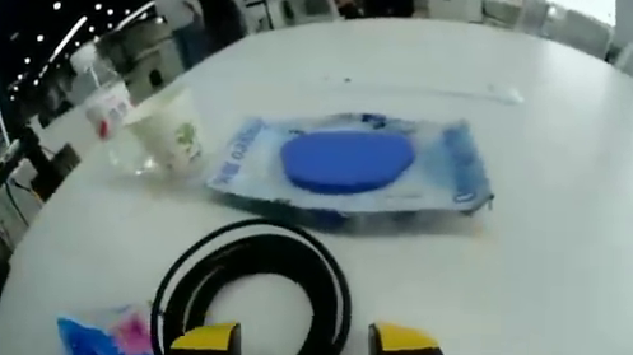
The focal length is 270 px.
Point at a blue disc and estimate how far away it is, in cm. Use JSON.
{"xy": [324, 162], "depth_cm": 20.1}
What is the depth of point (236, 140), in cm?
23.5
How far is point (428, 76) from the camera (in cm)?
30.1
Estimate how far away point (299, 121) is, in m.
0.264
